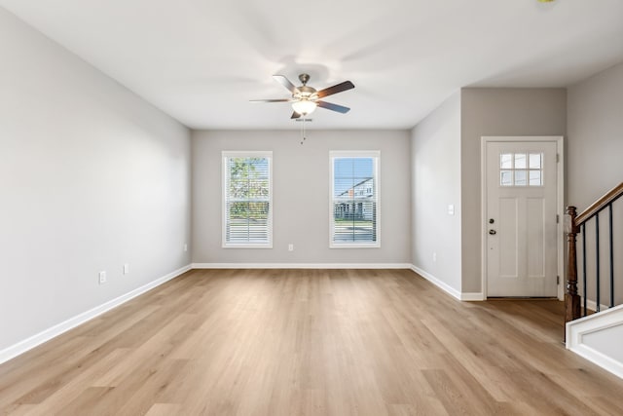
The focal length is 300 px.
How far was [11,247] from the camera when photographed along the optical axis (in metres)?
2.47

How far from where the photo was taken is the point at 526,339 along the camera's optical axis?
282 centimetres

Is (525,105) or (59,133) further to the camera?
(525,105)

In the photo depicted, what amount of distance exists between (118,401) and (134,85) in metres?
3.67

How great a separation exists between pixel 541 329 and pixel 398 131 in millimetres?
4228

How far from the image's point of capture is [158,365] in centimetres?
233

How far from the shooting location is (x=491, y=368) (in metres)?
2.30

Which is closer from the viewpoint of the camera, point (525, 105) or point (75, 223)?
point (75, 223)

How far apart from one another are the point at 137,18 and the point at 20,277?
2.38 m

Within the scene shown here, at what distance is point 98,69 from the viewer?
3510 mm

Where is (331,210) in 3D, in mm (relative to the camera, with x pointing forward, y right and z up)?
(6133, 403, -59)

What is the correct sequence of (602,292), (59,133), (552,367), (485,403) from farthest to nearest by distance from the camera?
(602,292) > (59,133) > (552,367) > (485,403)

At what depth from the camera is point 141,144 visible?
4.41 meters

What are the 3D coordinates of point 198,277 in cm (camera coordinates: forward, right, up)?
(541, -202, -123)

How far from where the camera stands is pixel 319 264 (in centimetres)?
613

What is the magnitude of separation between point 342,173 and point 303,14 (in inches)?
152

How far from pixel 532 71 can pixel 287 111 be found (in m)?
3.29

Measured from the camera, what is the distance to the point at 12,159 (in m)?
2.49

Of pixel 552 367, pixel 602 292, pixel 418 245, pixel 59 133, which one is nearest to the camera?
pixel 552 367

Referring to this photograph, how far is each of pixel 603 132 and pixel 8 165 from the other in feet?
19.6

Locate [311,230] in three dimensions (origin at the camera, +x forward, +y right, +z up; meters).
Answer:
(6.14, -0.01, -0.45)

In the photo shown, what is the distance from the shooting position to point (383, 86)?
13.0 feet

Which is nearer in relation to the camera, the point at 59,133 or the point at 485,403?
the point at 485,403
